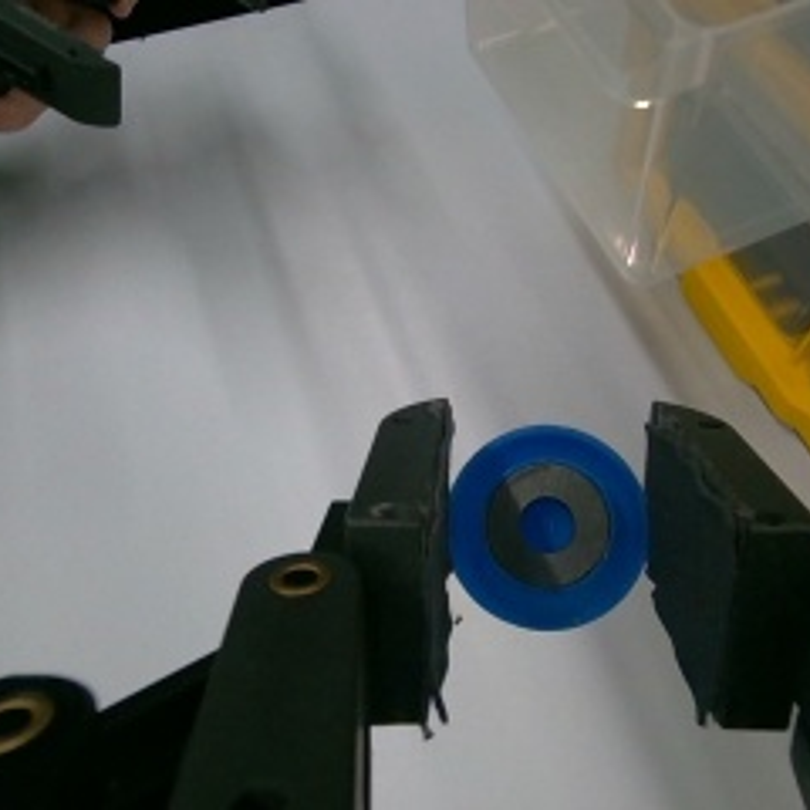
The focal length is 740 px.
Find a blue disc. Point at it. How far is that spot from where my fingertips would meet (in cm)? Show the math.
Where the fingertips would meet: at (532, 447), depth ≈ 11.2 cm
Blue disc: at (548, 480), depth ≈ 8.9 cm
Forward = object depth − fingertip depth = 8.9 − 11.2 = -2.3 cm
Right of the fingertips ≈ 0.0 cm
Down from the fingertips ≈ 0.3 cm
Straight-line distance = √(forward² + right² + down²) = √((-2.3)² + 0.0² + 0.3²) = 2.3 cm
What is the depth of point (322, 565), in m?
0.070
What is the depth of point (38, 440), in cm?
31.1
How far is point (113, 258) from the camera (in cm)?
35.9
